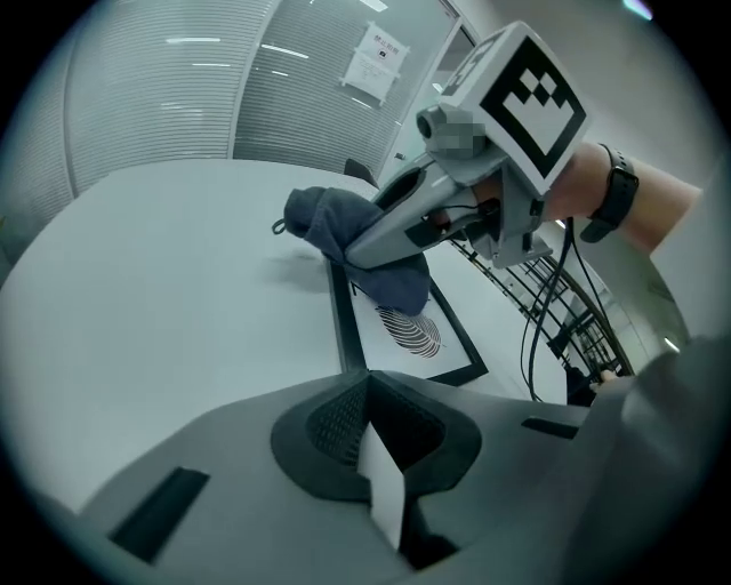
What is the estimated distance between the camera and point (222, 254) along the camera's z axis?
0.139 meters

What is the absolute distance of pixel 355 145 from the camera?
3.334ft

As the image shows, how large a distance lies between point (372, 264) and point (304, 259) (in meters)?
0.082

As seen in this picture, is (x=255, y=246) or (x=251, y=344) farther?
(x=255, y=246)

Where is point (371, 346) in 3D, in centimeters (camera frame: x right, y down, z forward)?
(0.4, 4.5, 13.2)

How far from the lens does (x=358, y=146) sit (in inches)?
40.67

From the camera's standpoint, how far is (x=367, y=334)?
139 millimetres

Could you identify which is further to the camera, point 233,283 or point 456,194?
point 233,283

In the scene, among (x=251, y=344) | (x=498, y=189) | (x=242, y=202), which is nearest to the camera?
(x=498, y=189)

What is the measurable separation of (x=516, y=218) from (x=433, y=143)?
0.080m

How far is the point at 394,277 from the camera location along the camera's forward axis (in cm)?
14.8

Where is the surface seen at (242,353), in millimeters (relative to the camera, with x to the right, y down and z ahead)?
(-78, 40, 92)

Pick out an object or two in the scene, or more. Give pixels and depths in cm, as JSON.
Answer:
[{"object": "dark blue cloth", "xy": [329, 221], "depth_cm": 12.0}]

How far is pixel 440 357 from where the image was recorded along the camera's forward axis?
0.494 feet

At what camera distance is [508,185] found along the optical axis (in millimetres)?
67

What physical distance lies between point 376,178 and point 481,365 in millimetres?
1572

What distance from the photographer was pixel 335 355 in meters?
0.117

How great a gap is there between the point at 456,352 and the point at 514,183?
0.157m
